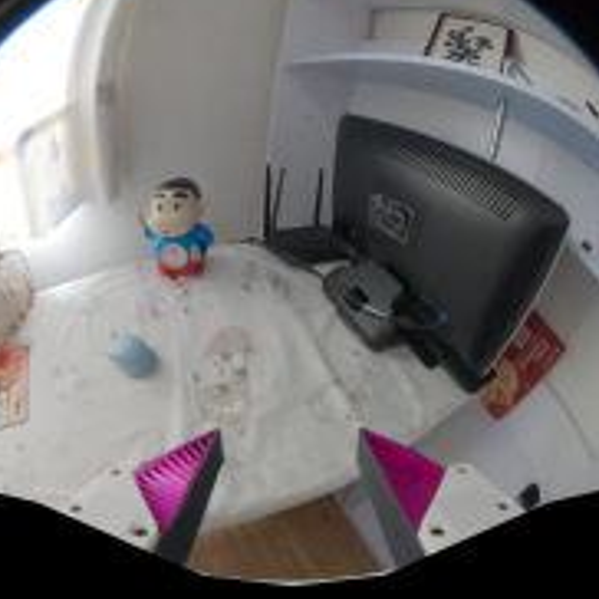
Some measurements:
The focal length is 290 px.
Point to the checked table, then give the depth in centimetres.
checked table not visible

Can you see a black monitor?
yes

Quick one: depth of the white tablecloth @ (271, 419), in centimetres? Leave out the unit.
38.6

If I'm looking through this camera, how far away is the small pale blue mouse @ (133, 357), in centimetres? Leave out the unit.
38.8

